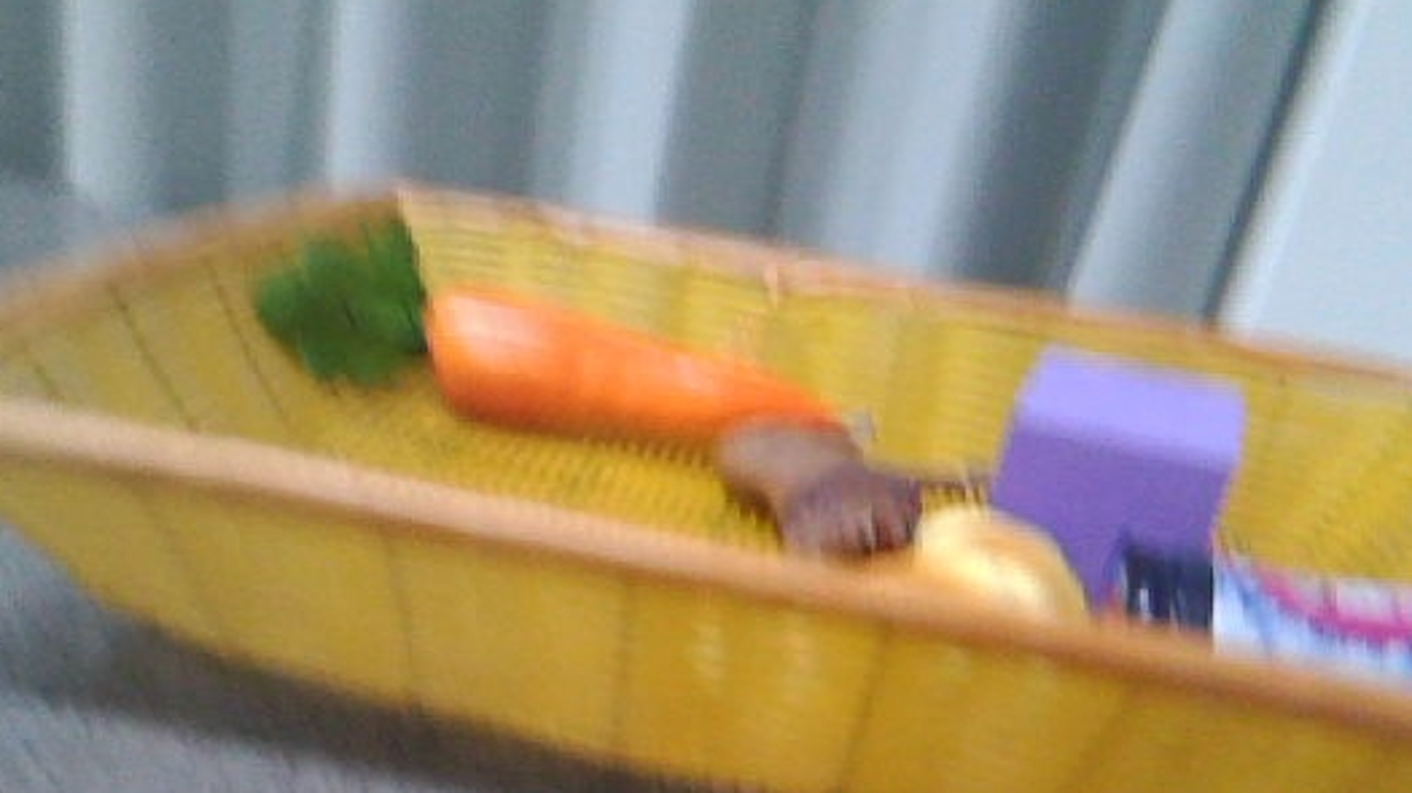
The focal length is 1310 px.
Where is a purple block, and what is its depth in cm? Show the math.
Position in the image: (1122, 450)
Endpoints: (1006, 446), (1218, 508)
Size in pixels = sqrt((1218 - 1006)**2 + (508 - 446)**2) = 221 px
Real size ~ 5.8 cm
Distance from the camera = focal length * real size / size in pixels = 1310 * 5.8 / 221 = 34.4 cm
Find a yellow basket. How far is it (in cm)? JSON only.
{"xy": [574, 595], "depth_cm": 23.2}
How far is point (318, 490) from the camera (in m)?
0.223
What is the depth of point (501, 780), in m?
0.271
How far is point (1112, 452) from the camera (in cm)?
35.2
